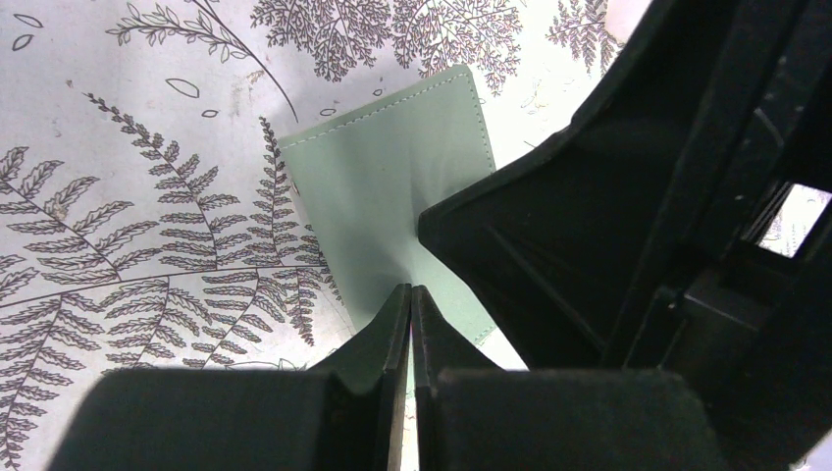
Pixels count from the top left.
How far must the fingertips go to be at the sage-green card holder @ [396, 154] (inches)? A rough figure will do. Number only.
2
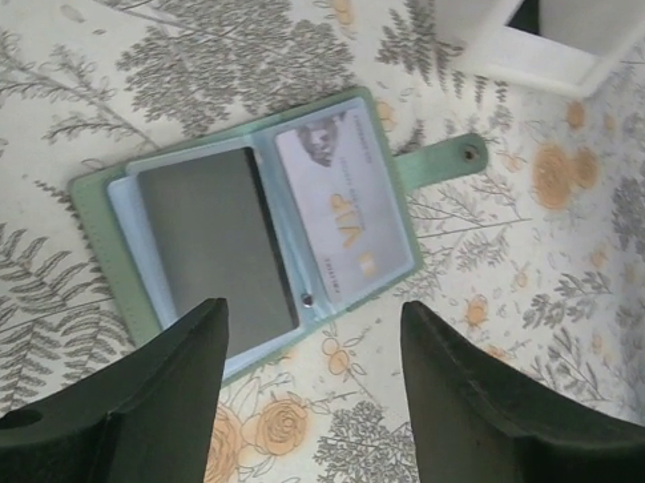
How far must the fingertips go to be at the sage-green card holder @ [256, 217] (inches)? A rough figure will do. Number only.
4
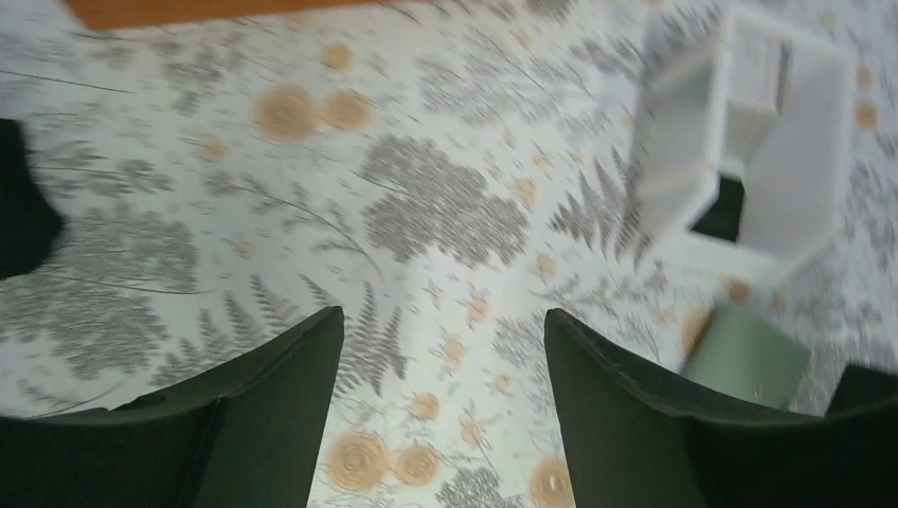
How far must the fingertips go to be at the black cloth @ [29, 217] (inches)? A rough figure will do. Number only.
11
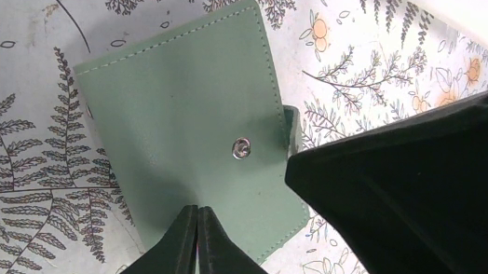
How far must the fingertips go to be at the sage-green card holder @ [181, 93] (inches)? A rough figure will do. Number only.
2
